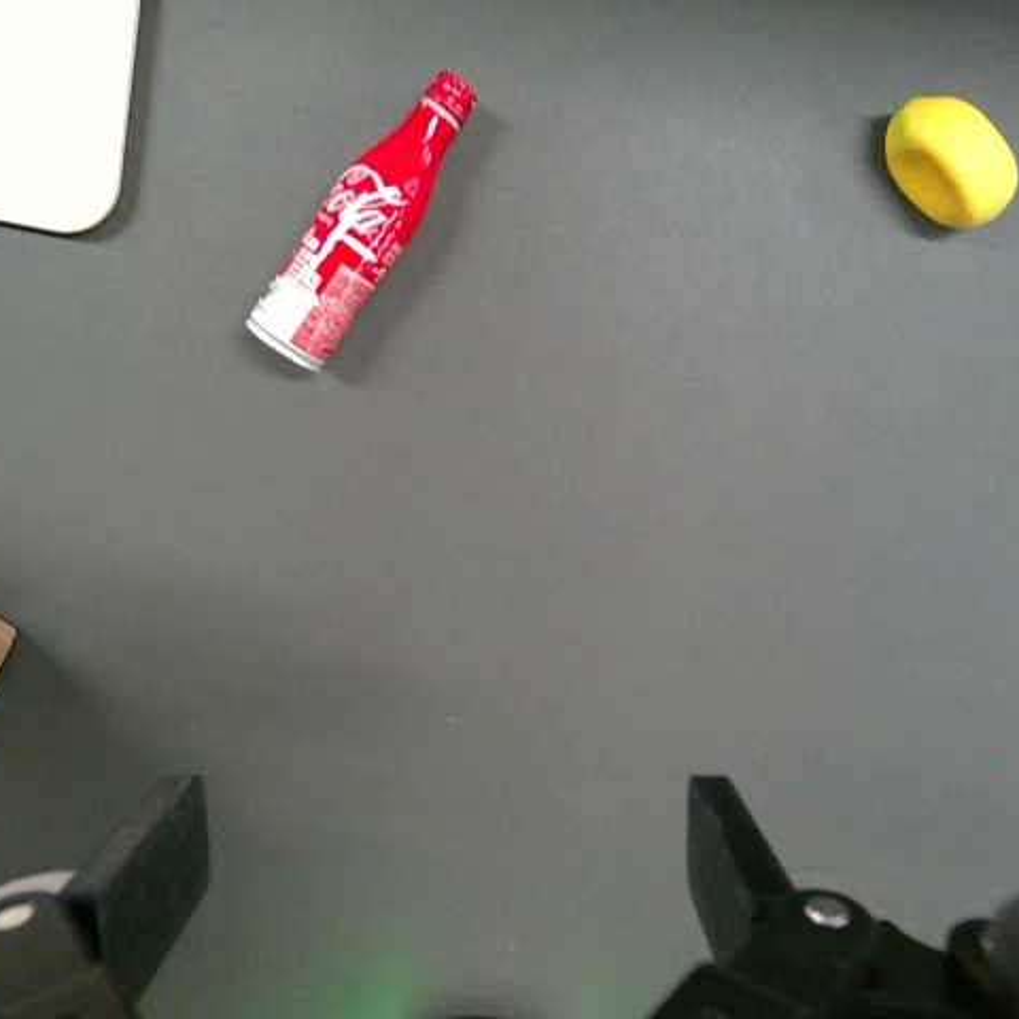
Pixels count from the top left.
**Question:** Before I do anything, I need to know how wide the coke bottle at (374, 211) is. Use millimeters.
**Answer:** 52 millimeters

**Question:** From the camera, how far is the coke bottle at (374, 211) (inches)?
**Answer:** 18.1 inches

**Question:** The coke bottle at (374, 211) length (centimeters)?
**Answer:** 18.7 centimeters

